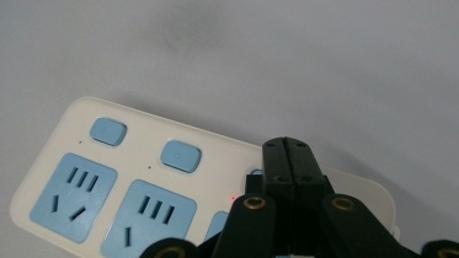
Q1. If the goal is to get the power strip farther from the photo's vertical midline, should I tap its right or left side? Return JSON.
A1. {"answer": "right"}

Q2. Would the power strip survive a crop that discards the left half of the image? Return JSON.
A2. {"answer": "no"}

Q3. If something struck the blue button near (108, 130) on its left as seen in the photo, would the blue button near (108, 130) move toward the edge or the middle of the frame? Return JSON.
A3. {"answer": "the middle"}

